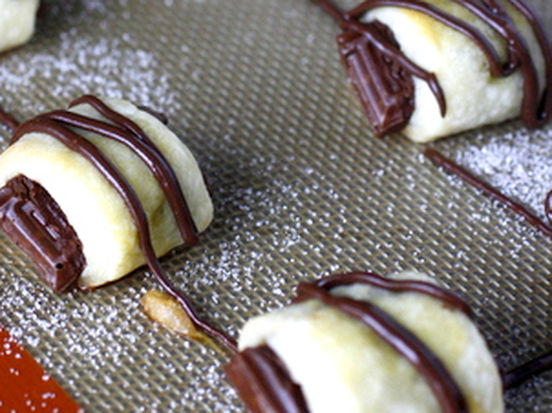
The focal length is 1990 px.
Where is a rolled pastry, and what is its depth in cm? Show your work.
Pixel: (366, 382)
Edge pixels: (249, 408), (490, 357)
Apparent span = sqrt((490 - 249)^2 + (408 - 357)^2) = 246 px
Real span ≈ 3.9 cm
Depth = focal length * real span / apparent span = 1990 * 3.9 / 246 = 31.5 cm
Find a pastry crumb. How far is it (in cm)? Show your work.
Pixel: (169, 315)
Edge pixels: (143, 295), (205, 340)
Apparent span = sqrt((205 - 143)^2 + (340 - 295)^2) = 77 px
Real span ≈ 1.4 cm
Depth = focal length * real span / apparent span = 1990 * 1.4 / 77 = 36.2 cm
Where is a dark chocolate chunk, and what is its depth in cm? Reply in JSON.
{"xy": [275, 402], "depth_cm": 31.7}
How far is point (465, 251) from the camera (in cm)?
36.6
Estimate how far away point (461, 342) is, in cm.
32.4
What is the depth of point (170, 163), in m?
0.358
